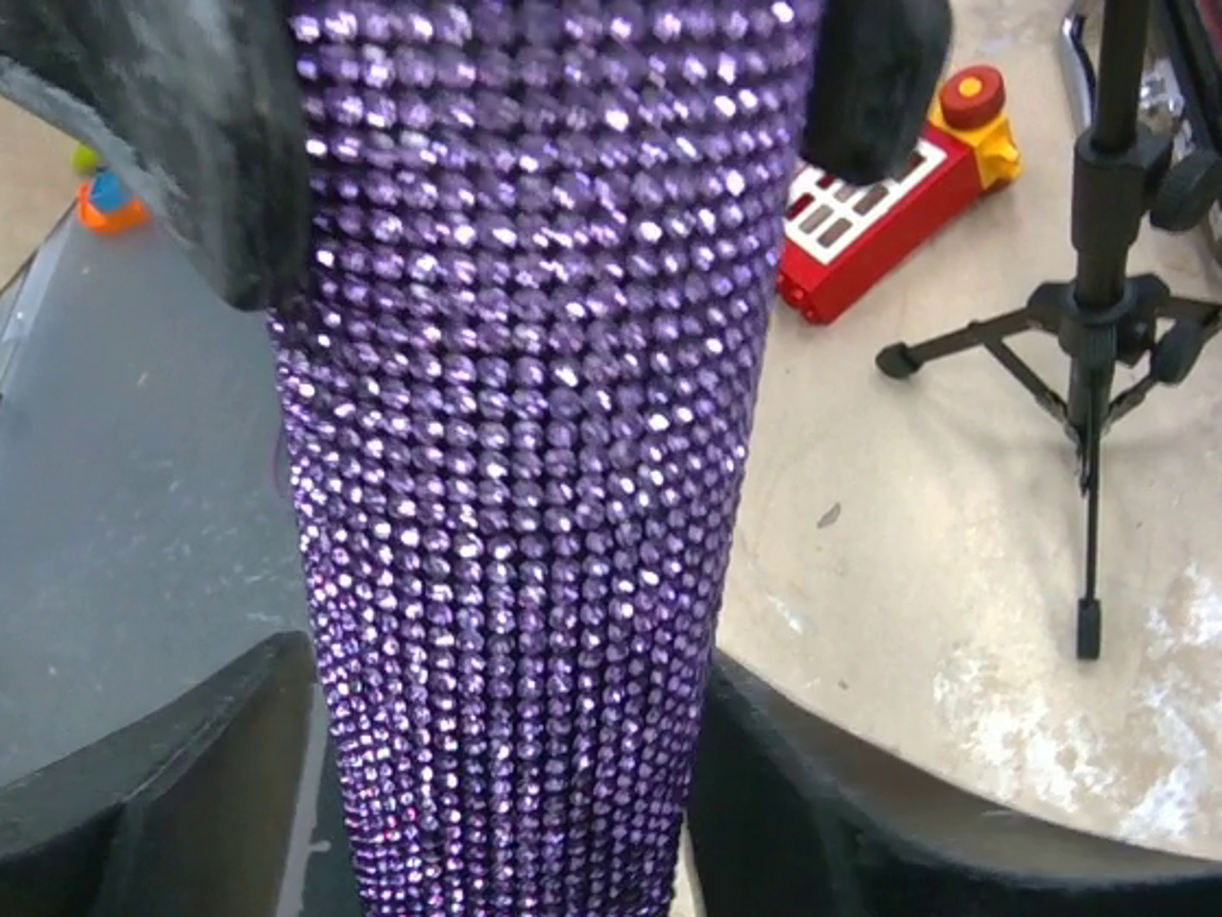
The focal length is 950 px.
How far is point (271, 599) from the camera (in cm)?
55.0
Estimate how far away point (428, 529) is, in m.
0.07
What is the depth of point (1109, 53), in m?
0.24
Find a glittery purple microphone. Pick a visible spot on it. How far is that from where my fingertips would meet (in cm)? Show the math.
Where the fingertips would meet: pixel (476, 705), depth ≈ 14.8 cm
Glittery purple microphone: pixel (520, 337), depth ≈ 6.5 cm
Forward = object depth − fingertip depth = 6.5 − 14.8 = -8.3 cm
Right of the fingertips ≈ 0.4 cm
Down from the fingertips ≈ -4.0 cm
Straight-line distance = √(forward² + right² + down²) = √((-8.3)² + 0.4² + (-4.0)²) = 9.2 cm
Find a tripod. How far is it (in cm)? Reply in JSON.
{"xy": [1098, 311], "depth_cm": 31.5}
